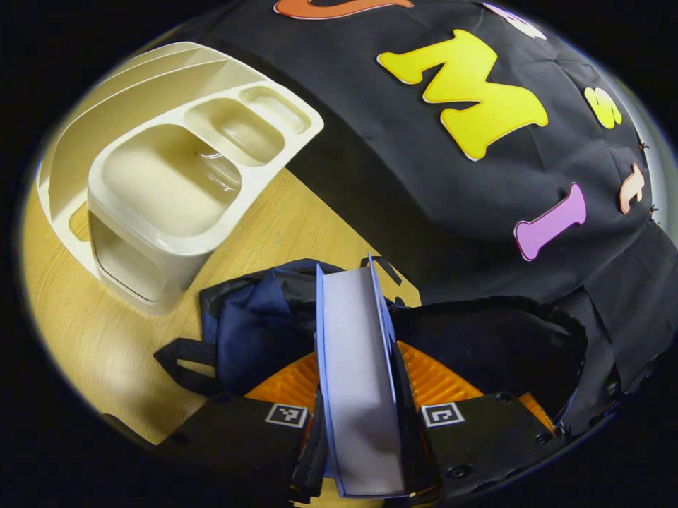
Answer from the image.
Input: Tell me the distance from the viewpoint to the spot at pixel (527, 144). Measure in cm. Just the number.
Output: 30.9
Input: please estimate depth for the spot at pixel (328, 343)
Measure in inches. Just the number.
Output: 4.3
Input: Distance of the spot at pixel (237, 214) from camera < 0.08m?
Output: No.
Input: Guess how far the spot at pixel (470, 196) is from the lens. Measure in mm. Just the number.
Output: 428
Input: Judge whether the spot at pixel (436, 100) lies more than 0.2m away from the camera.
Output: Yes.
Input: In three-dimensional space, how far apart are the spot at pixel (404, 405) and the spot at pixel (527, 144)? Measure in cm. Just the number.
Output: 58.5
